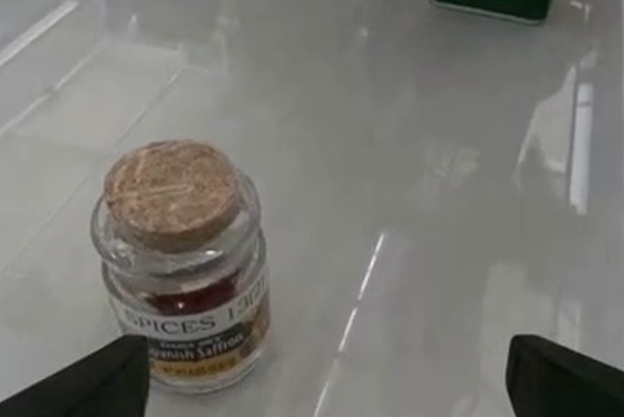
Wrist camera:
Query: After exchanging the two side halves of this picture, would the right half contain the round cork-topped jar? Answer in JSON.
Result: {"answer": "yes"}
Query: Which side of centre, right or left, is the only one the round cork-topped jar is present in? Answer in JSON.
Result: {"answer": "left"}
